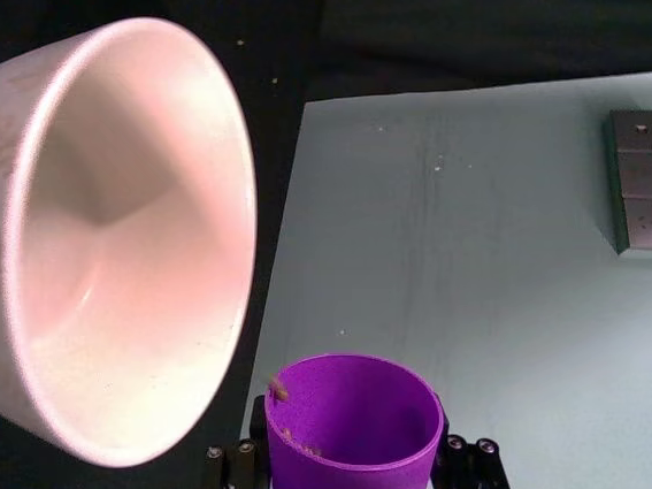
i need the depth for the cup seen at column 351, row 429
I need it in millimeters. 162
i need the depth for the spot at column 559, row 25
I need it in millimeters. 776
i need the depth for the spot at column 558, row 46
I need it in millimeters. 786
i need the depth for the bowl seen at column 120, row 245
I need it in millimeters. 203
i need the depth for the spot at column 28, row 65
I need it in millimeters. 101
